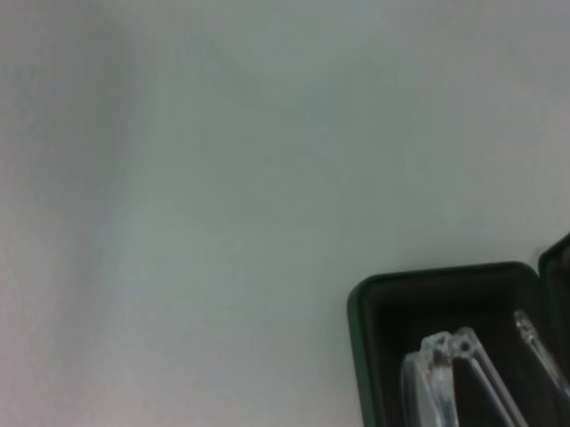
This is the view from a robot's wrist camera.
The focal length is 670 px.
From where this photo was taken, how far away is the case at 370,311? Roughly is fine. Spell it out.
=> twenty-three centimetres
What's the distance to the point at 463,419 from the camera position? Roughly is fine. Spell it out.
=> twenty-three centimetres
What's the straight distance from the point at 463,419 over to the case at 370,311? Roughly is fine. Spell it out.
=> five centimetres
how far away is the point at 404,279 from the camera in this shot
Roughly is fine. Spell it out.
=> twenty-three centimetres
Calculate the distance from the point at 461,389 to the point at 156,293. Roughly is fine. Spell it out.
=> eleven centimetres
How far does the point at 461,389 lie from the point of view of this shot? Roughly is fine. Spell it out.
=> twenty-three centimetres
